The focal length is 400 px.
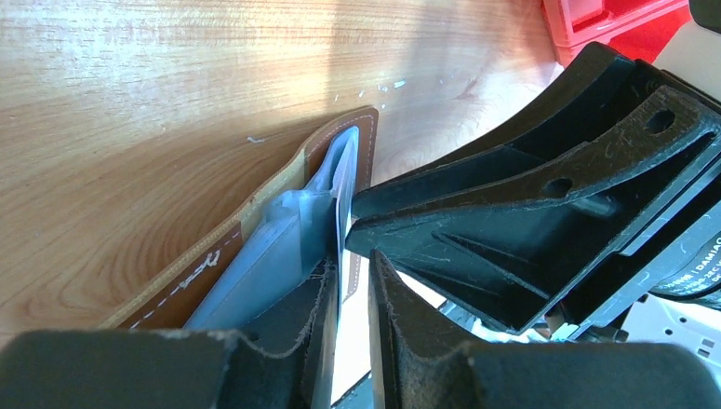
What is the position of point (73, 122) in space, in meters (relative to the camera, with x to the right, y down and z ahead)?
(-0.063, -0.018, 0.087)

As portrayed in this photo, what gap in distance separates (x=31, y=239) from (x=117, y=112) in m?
0.035

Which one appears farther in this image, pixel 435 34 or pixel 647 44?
pixel 647 44

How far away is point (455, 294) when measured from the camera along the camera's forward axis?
0.162 metres

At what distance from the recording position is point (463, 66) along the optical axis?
0.720 feet

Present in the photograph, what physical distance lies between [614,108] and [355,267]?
0.137m

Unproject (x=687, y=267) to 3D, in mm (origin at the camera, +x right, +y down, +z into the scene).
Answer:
(119, 23, 145)

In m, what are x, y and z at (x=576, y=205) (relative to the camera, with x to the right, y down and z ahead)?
(0.069, 0.000, 0.129)

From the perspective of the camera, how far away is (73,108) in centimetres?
8.6

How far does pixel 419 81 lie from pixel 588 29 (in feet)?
0.391

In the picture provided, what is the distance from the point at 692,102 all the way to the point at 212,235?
0.476 feet

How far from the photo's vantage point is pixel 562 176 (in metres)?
0.131

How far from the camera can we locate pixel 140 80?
95 millimetres

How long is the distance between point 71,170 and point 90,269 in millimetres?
28

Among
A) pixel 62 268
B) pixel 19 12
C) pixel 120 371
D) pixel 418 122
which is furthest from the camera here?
pixel 418 122

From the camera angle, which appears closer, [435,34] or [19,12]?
[19,12]

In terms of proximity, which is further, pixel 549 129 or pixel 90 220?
pixel 549 129

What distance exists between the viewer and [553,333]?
0.158 meters

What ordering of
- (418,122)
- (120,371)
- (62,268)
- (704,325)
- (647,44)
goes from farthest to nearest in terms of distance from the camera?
(704,325) > (647,44) > (418,122) > (62,268) > (120,371)

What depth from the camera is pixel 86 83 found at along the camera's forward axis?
86mm

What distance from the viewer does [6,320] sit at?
92 mm

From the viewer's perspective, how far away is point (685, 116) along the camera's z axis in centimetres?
11.0

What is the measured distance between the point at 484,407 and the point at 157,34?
0.102m
